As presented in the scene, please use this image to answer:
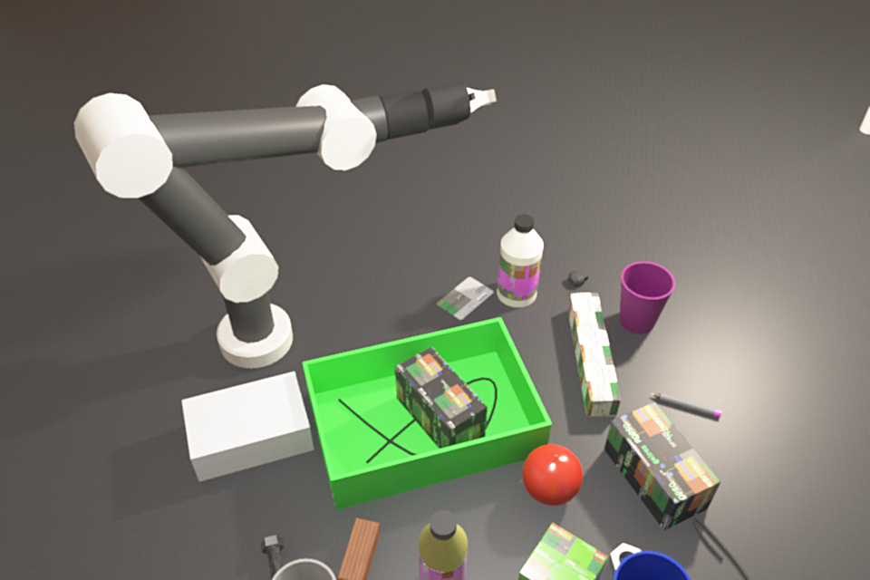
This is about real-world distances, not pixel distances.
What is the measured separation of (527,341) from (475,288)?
0.14 metres

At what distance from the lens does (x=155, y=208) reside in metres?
1.00

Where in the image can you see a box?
(246, 426)

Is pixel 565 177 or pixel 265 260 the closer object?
pixel 265 260

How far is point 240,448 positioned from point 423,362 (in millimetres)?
275

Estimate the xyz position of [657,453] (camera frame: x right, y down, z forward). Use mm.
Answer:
(290, 213, 1061)

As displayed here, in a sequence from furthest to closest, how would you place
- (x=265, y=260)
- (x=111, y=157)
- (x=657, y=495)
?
1. (x=265, y=260)
2. (x=657, y=495)
3. (x=111, y=157)

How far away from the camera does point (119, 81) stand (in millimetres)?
1817

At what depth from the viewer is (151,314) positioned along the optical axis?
1.33 m

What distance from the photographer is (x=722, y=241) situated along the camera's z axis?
1450mm

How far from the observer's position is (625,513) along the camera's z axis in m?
1.08

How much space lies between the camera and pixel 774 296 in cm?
135.5

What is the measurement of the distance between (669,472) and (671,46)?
1227 mm

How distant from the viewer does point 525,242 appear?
1.25m

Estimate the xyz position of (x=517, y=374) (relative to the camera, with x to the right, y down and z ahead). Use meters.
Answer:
(0.119, 0.123, 1.181)

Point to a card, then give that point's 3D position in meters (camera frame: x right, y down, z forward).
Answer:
(465, 298), at (0.050, 0.014, 1.350)

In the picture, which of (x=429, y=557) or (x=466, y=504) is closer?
(x=429, y=557)

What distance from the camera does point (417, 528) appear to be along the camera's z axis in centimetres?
106.3

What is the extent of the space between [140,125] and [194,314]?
46.9 cm
